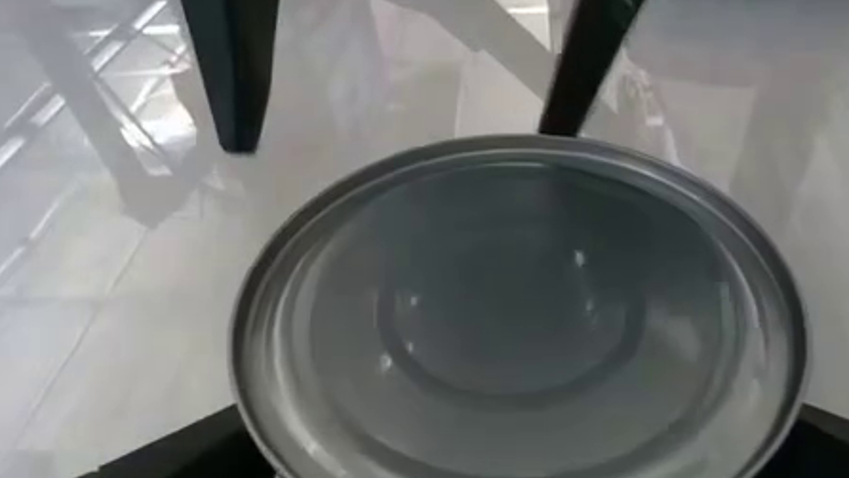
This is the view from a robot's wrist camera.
Question: does the can at (520, 320) fall within 0.0098 m of gripper tips
Answer: nope

